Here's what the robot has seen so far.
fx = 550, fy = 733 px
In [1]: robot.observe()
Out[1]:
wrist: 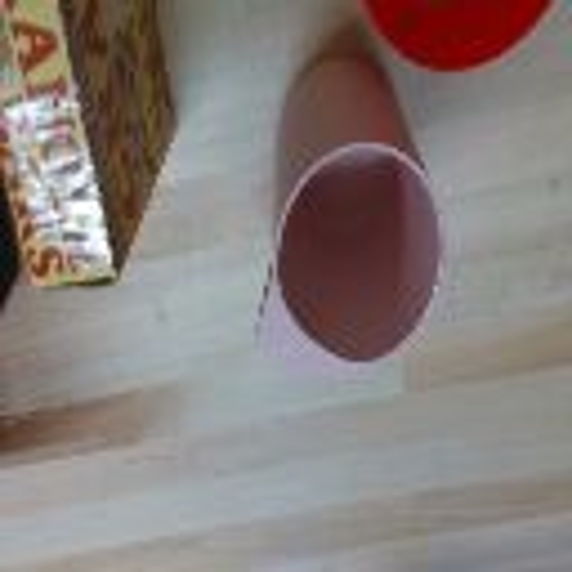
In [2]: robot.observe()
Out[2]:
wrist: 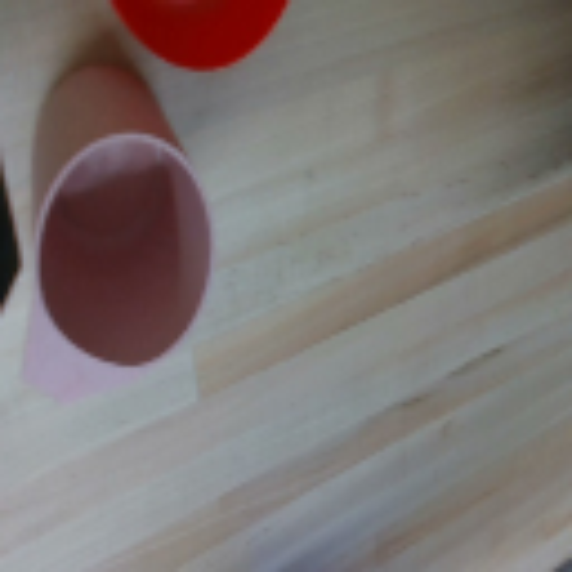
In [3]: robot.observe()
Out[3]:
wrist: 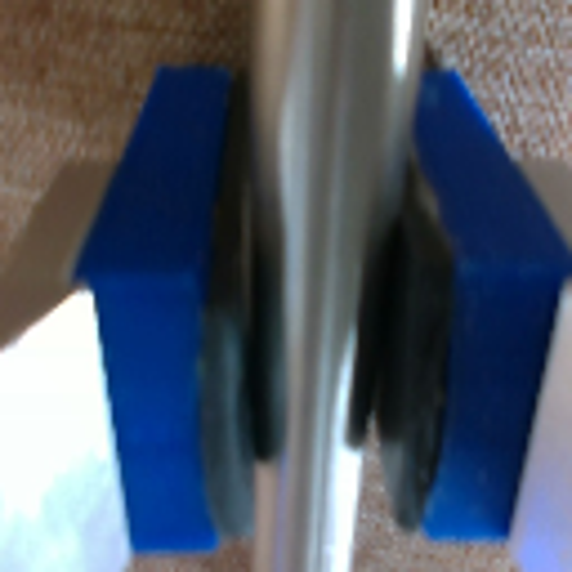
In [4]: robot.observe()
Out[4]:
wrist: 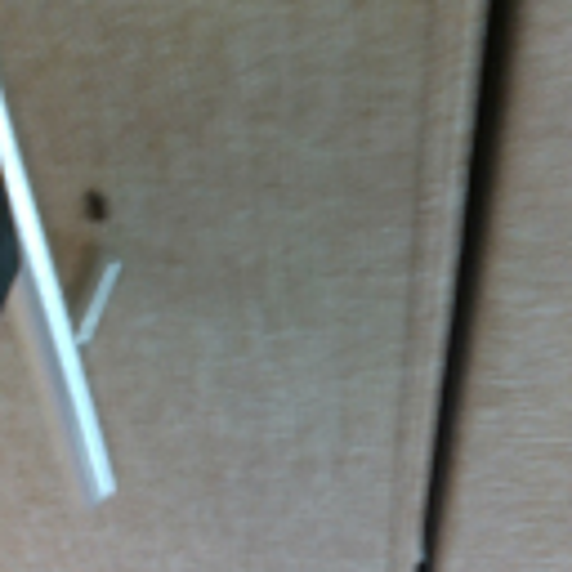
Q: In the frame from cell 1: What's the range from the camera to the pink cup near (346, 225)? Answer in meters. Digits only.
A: 0.352
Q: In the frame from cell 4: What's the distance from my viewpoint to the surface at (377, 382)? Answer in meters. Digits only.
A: 0.174
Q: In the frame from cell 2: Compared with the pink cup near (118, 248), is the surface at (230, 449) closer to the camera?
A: no
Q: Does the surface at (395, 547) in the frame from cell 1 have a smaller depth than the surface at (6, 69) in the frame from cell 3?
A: no
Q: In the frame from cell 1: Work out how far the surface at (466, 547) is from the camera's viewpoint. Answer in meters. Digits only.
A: 0.448
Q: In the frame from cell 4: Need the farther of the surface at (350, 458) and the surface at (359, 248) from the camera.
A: surface at (350, 458)
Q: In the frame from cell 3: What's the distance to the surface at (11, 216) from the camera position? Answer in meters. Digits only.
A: 0.144
